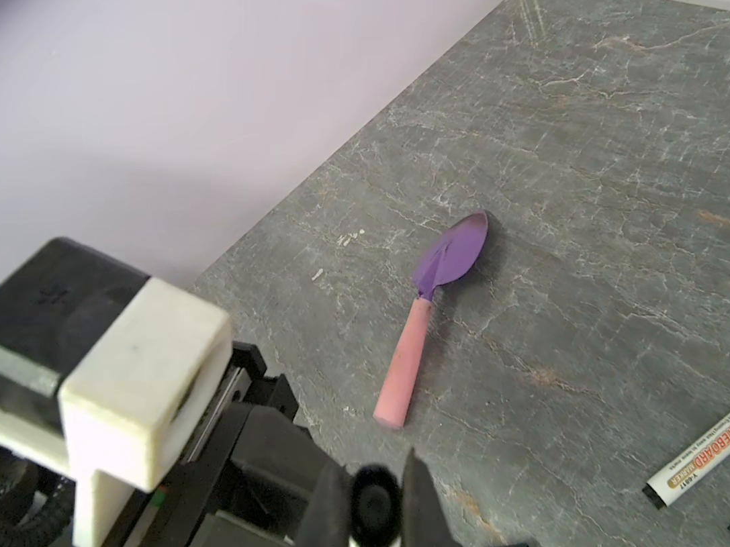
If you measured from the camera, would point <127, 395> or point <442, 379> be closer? point <127, 395>
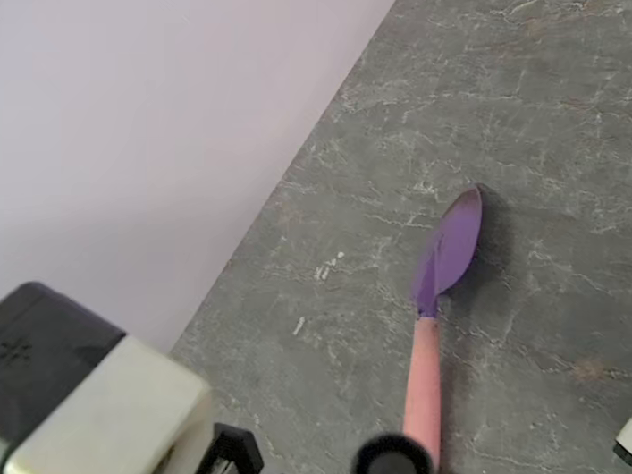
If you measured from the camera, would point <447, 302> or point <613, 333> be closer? point <613, 333>
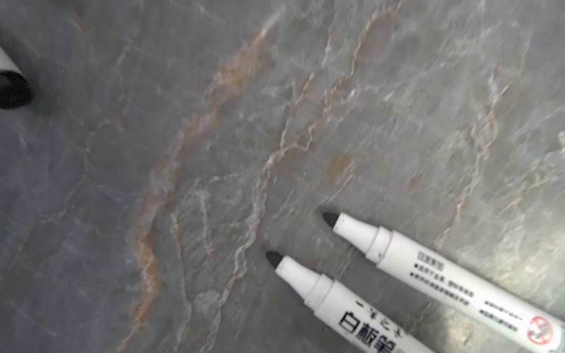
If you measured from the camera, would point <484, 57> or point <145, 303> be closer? point <484, 57>
